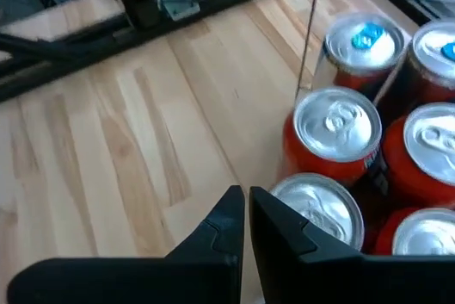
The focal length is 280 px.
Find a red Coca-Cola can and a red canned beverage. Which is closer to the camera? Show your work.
Red Coca-Cola can: pixel (427, 232), depth ~ 14.4 cm
Red canned beverage: pixel (362, 46), depth ~ 18.8 cm
Compare the depths: 14.4 < 18.8
Closer to the camera: red Coca-Cola can
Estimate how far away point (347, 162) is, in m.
0.169
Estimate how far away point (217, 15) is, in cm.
47.8
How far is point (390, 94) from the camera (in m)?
0.214
